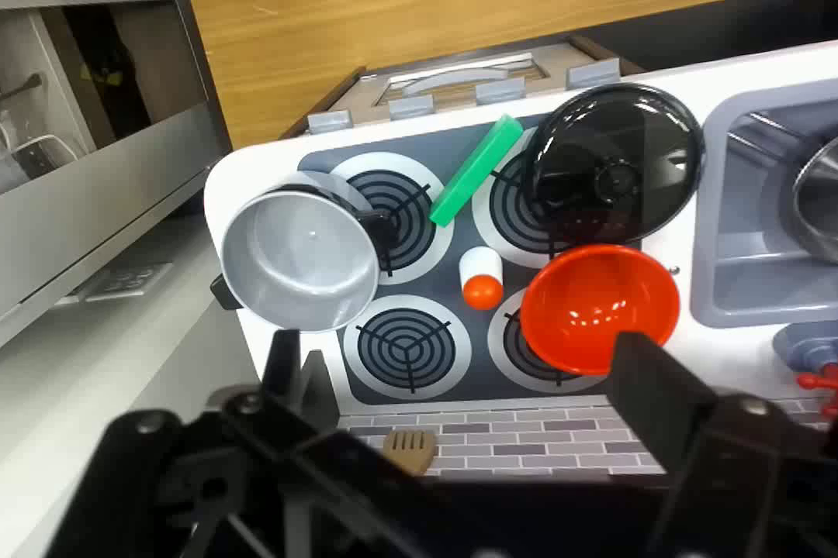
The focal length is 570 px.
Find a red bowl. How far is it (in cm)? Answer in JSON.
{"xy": [602, 293], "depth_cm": 44.5}
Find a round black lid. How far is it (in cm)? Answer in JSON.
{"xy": [616, 148], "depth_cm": 40.6}
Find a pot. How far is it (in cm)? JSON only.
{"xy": [309, 237], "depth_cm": 49.9}
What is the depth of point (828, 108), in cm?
42.3
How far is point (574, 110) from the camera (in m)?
0.401
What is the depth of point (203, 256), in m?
1.180
